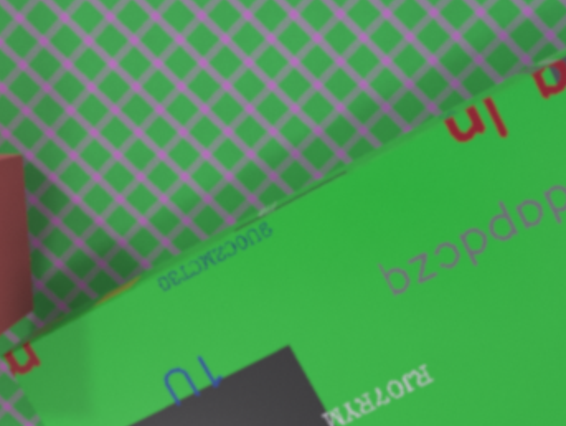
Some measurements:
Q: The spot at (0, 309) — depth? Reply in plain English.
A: Maybe 21.1 centimeters.
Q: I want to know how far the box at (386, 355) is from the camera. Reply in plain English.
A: The depth is 20.8 centimeters.
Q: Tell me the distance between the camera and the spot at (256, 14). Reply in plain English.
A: Around 21.6 centimeters.
